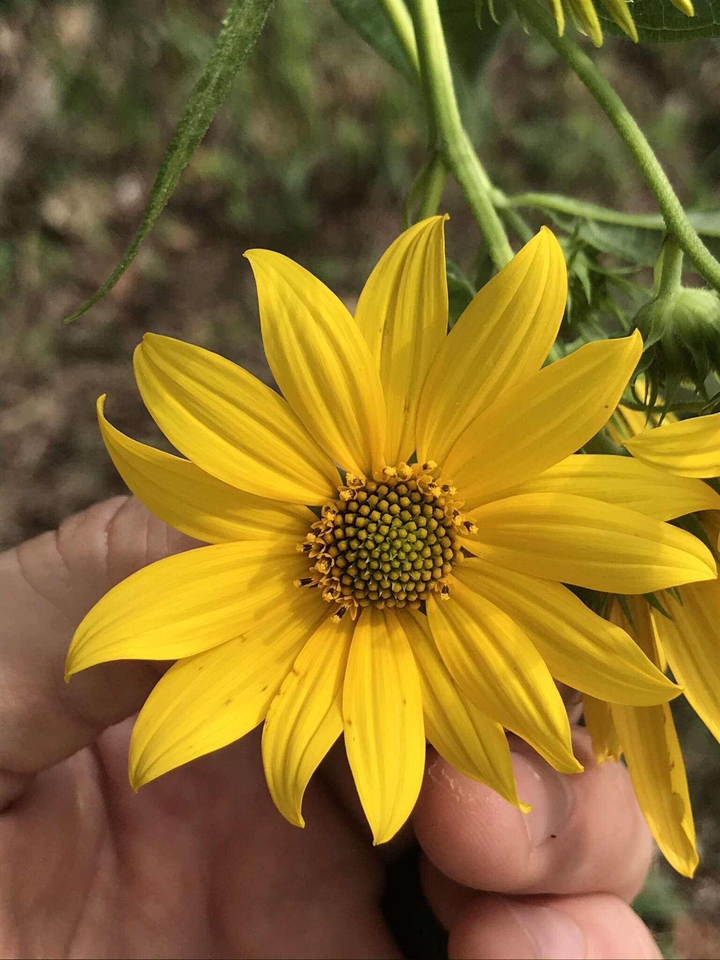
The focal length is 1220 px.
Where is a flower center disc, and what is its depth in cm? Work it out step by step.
Location: (385, 541)
Edges: (298, 585), (454, 492)
Span in pixels = √((454 − 298)² + (585 − 492)²) = 182 px
Physical span ≈ 1.8 cm
Depth = focal length × physical span / span in pixels = 1220 × 1.8 / 182 = 12.1 cm
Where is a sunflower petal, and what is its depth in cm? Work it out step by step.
Location: (405, 325)
Edges: (392, 463), (415, 225)
Span in pixels = √((415 − 392)² + (463 − 225)²) = 239 px
Physical span ≈ 2.2 cm
Depth = focal length × physical span / span in pixels = 1220 × 2.2 / 239 = 11.2 cm
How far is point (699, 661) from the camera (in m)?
0.119
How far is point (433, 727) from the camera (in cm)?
11.6
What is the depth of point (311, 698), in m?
0.116
